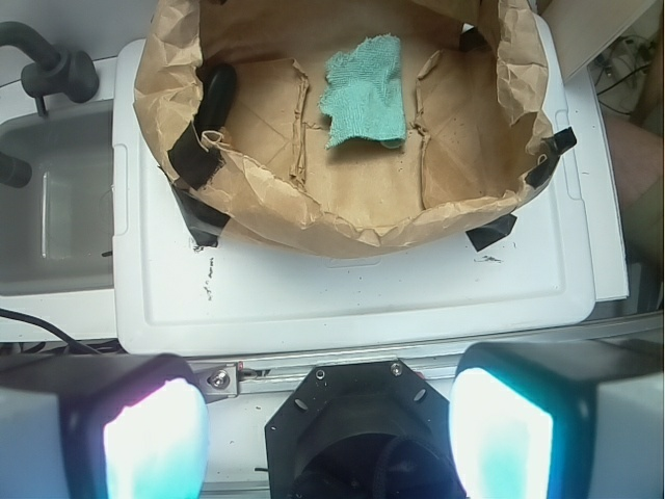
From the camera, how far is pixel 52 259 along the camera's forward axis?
0.306 m

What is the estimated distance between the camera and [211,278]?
293mm

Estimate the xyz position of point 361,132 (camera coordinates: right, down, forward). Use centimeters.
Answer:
(3.6, -9.6, 26.9)

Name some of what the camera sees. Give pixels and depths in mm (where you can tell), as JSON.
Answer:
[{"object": "bag", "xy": [343, 213]}, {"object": "sink", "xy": [57, 199], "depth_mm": 311}, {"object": "blue cloth", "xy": [364, 93], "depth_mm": 280}, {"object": "dark tap", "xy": [47, 62], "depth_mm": 267}]

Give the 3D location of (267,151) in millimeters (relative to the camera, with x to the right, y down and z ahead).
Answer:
(-42, -90, 299)

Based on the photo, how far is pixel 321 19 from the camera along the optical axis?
0.945 feet

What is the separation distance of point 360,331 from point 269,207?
0.153 meters

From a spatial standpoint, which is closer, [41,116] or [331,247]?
[331,247]

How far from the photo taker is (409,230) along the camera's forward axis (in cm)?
17.5

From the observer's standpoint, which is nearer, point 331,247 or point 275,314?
point 331,247

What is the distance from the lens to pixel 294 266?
0.293 metres

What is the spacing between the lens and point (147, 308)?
0.292 metres

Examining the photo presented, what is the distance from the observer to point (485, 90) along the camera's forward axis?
0.286m

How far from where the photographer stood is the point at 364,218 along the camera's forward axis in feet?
0.966

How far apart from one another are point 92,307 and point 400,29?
368 mm

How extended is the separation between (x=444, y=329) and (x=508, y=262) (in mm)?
81

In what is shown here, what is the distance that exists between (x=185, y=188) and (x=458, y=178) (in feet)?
0.732
